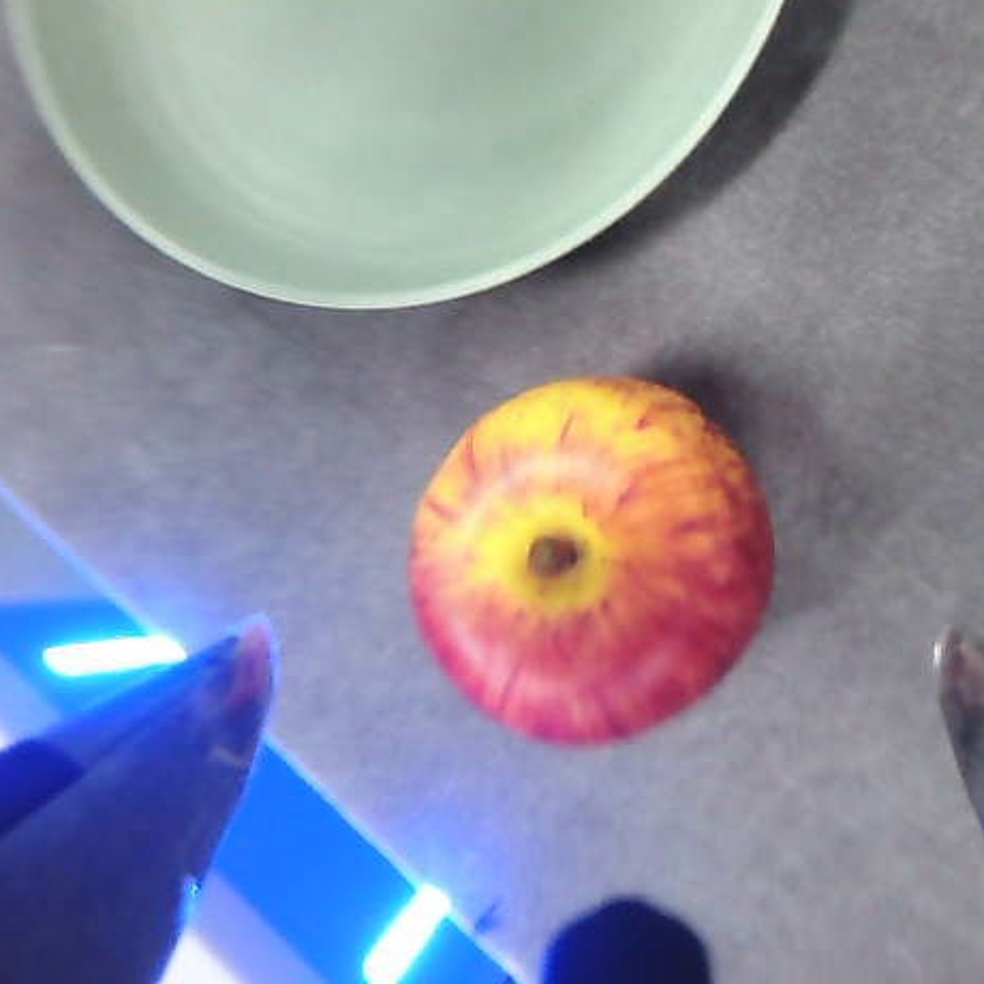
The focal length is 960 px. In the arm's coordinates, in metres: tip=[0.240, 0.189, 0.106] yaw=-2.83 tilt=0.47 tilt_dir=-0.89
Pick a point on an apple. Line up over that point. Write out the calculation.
Apple: at (591, 555)
Where the gripper would land: (643, 631)
Gap right in the picture ~ -0.010 m
Gap up in the picture ~ 0.013 m
Picture right, in the arm's axes = (cos(yaw), sin(yaw)) = (cos(-2.83), sin(-2.83)) = (-0.952, -0.307)
Picture up, in the arm's axes = (-sin(yaw), cos(yaw)) = (0.307, -0.952)
Move = gap right * picture right + gap up * picture up = -0.010 * (-0.952, -0.307) + 0.013 * (0.307, -0.952) = (0.014, -0.009) m
Goal = tip + move = (0.240, 0.189) + (0.014, -0.009) = (0.254, 0.180) m
Distance to move = sqrt(0.014**2 + (-0.009)**2) = 0.017 m
Lined up already (within 0.02 m)? 0.017 < 0.02, so yes
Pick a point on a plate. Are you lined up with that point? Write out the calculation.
Plate: at (345, 129)
Where the gripper would land: (643, 631)
Gap right in the picture ~ -0.088 m
Gap up in the picture ~ 0.120 m
Picture right, in the arm's axes = (cos(yaw), sin(yaw)) = (cos(-2.83), sin(-2.83)) = (-0.952, -0.307)
Picture up, in the arm's axes = (-sin(yaw), cos(yaw)) = (0.307, -0.952)
Move = gap right * picture right + gap up * picture up = -0.088 * (-0.952, -0.307) + 0.120 * (0.307, -0.952) = (0.121, -0.087) m
Goal = tip + move = (0.240, 0.189) + (0.121, -0.087) = (0.361, 0.102) m
Distance to move = sqrt(0.121**2 + (-0.087)**2) = 0.149 m
Lined up (within 0.02 m)? 0.149 >= 0.02, so no
